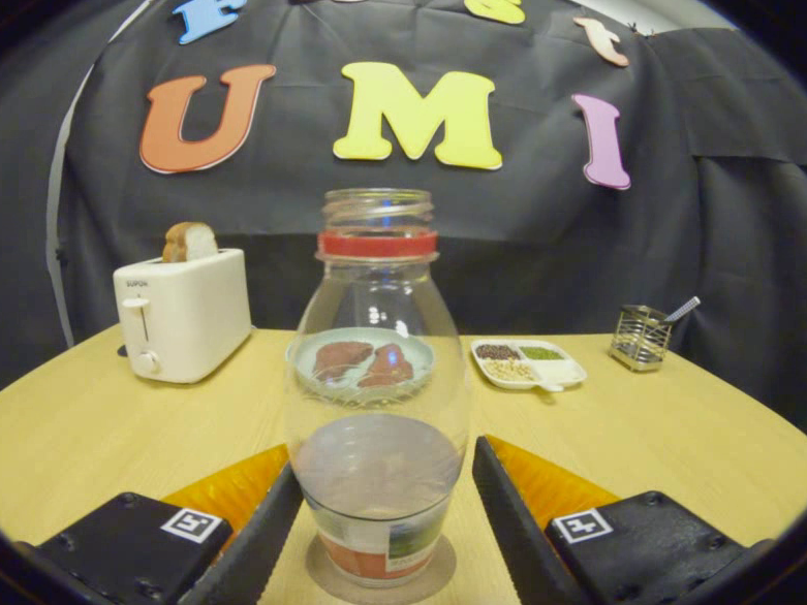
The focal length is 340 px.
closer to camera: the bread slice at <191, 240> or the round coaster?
the round coaster
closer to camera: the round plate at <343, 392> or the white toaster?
the round plate
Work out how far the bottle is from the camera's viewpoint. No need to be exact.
89 millimetres
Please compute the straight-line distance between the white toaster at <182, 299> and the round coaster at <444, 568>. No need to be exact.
375 millimetres
